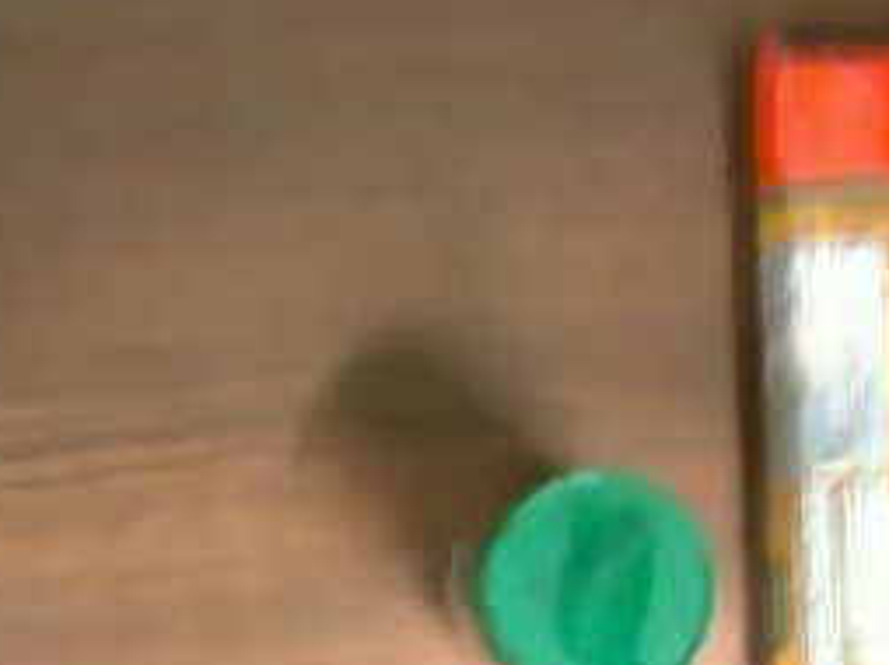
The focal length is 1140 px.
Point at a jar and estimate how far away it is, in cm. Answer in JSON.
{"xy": [600, 589], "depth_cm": 31.4}
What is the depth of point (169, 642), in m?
0.375
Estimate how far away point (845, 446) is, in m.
0.383
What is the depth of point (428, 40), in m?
0.402
